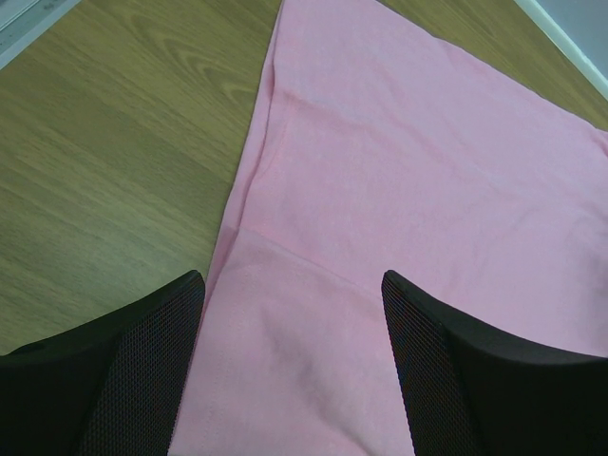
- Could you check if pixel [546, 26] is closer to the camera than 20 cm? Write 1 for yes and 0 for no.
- 0
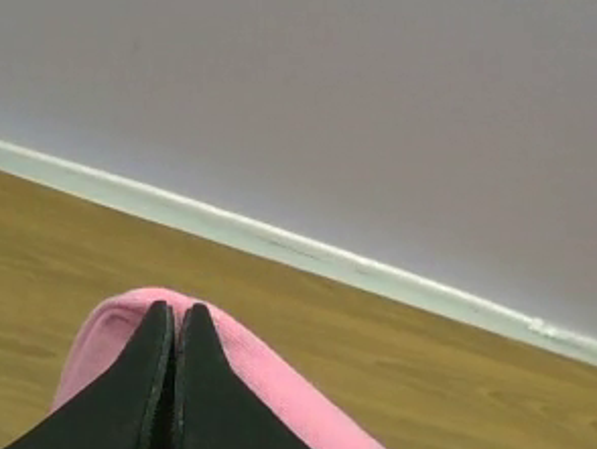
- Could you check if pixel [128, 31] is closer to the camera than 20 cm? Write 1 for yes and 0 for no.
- 0
